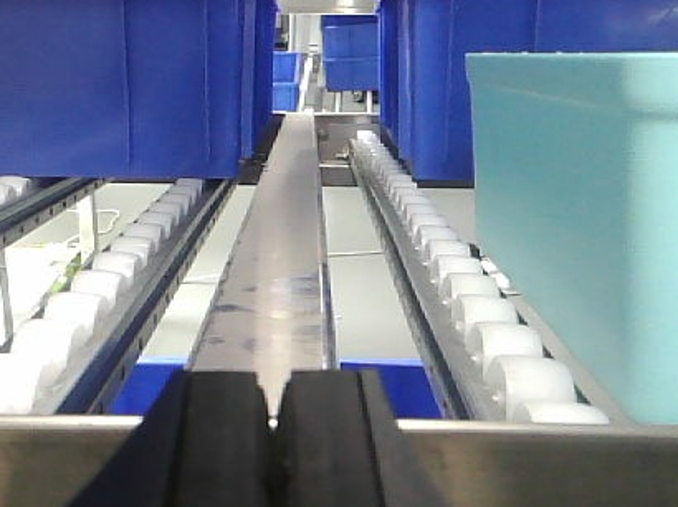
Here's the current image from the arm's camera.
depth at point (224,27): 62.7 cm.
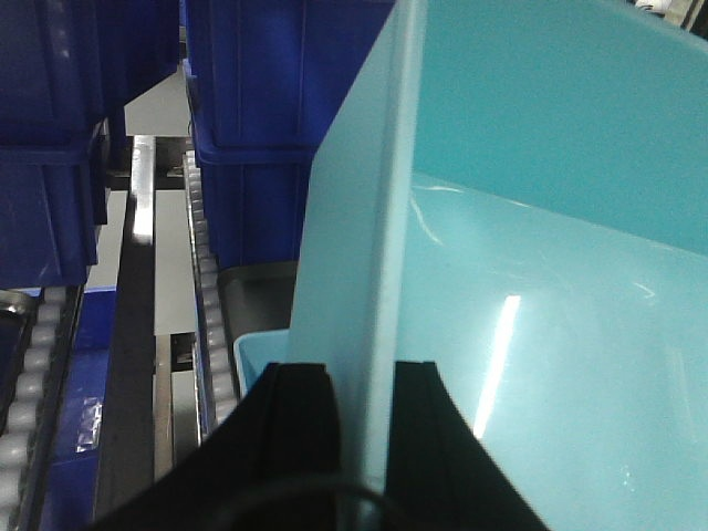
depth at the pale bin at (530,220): 24.4 cm.
